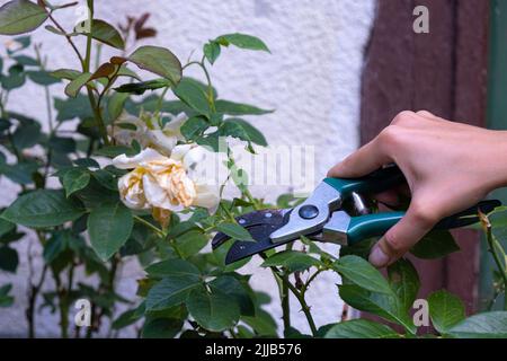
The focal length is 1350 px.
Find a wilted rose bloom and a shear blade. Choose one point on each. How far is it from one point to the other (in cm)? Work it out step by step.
Wilted rose bloom: at (167, 181), depth ≈ 94.3 cm
Shear blade: at (254, 222), depth ≈ 97.5 cm
Difference across the image ≈ 6.8 cm
Depth difference = 97.5 - 94.3 = 3.2 cm
Straight-line distance = √(difference across the image² + depth difference²) = √(6.8² + 3.2²) = 7.5 cm
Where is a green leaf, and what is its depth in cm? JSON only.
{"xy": [361, 331], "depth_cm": 83.9}
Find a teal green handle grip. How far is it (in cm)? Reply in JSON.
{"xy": [368, 182], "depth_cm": 99.3}
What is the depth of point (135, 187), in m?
0.95
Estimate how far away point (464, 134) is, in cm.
94.3
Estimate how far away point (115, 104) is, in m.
1.09
